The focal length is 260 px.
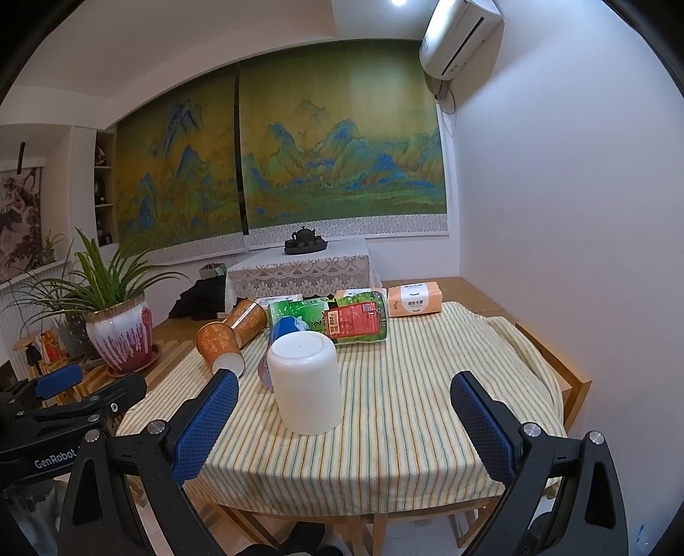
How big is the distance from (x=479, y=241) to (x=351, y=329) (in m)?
1.418

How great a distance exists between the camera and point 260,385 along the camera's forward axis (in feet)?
1.159

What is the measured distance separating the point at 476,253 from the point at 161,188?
254.0cm

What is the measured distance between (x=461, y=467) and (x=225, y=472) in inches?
9.41

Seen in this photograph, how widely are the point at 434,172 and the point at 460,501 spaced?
192.8 centimetres

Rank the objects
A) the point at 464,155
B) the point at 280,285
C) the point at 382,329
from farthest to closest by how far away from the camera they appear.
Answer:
the point at 464,155
the point at 280,285
the point at 382,329

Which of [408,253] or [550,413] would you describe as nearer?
[550,413]

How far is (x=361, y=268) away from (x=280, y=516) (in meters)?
1.057

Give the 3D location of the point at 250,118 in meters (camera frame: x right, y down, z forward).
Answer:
(-0.703, -1.355, 1.583)

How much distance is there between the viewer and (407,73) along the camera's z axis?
142.4cm

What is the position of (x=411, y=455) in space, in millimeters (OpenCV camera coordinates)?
(67, 155, 218)

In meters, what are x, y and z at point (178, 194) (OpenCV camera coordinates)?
(-1.372, -0.849, 1.775)

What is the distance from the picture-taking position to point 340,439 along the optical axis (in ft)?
0.825

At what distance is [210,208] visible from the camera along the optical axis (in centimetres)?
181.0

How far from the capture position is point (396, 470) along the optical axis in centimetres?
20.5

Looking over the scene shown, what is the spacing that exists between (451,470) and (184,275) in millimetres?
2336

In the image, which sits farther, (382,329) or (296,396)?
(382,329)

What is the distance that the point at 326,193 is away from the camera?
1.778 meters

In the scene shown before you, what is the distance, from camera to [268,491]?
215 mm

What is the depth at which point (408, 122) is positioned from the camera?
1.563 meters

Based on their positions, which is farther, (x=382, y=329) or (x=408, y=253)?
(x=408, y=253)

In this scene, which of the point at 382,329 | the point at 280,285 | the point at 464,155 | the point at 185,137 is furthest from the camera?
the point at 185,137

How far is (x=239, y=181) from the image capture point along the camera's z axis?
1745 millimetres
